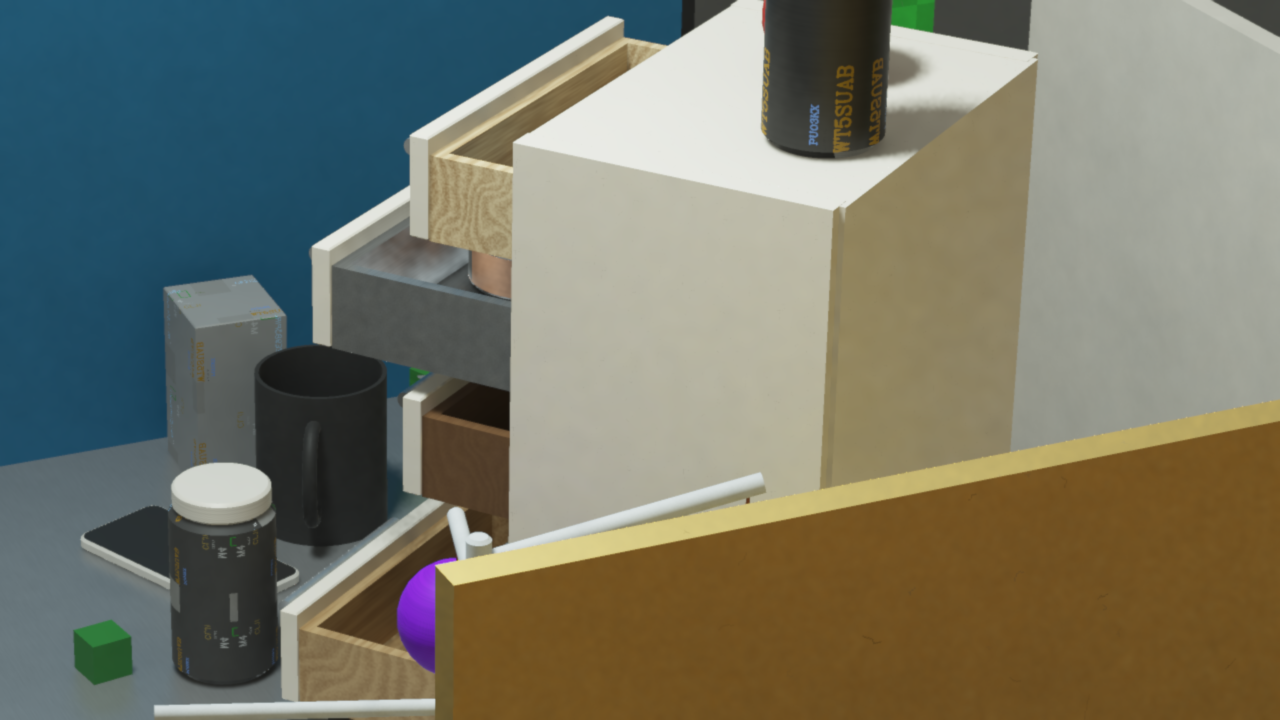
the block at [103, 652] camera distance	245cm.
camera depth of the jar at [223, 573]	242cm.
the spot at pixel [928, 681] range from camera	175cm.
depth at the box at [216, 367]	267cm.
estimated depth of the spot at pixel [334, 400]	260cm.
